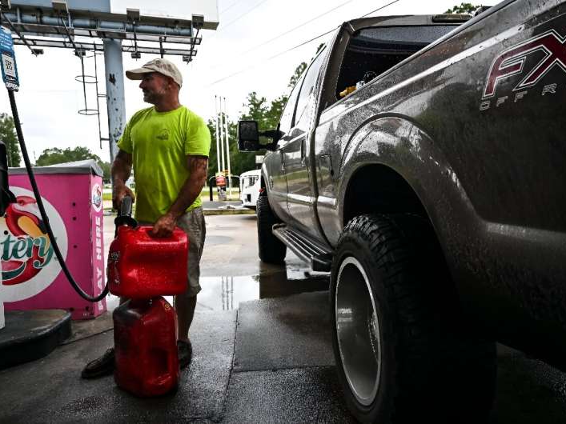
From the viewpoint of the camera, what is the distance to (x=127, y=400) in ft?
7.71

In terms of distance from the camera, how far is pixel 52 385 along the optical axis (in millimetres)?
2555

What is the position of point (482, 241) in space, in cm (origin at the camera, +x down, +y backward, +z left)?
(8, -119, -53)

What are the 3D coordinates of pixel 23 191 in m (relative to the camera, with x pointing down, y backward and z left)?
(-0.15, -3.41, 1.93)

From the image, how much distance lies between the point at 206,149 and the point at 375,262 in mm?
1396

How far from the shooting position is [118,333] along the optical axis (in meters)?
2.37

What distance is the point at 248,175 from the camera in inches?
459

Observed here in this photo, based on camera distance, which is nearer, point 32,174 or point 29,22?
point 32,174

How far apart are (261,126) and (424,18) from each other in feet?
126

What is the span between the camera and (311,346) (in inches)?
118

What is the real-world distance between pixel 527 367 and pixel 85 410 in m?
2.39

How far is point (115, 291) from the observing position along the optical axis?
228cm

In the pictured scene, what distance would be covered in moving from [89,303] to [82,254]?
1.34ft

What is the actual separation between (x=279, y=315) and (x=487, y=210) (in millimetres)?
2740

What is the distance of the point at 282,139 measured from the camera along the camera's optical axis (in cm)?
416

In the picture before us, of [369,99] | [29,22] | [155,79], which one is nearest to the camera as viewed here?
[369,99]

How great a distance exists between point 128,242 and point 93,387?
0.92 meters

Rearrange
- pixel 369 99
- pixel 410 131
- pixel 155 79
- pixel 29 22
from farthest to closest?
pixel 29 22
pixel 155 79
pixel 369 99
pixel 410 131

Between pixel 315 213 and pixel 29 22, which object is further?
pixel 29 22

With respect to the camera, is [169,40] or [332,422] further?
[169,40]

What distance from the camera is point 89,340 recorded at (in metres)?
3.23

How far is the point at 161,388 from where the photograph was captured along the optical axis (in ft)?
7.65

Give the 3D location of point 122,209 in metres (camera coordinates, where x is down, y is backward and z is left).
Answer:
(-0.02, -2.44, 0.86)
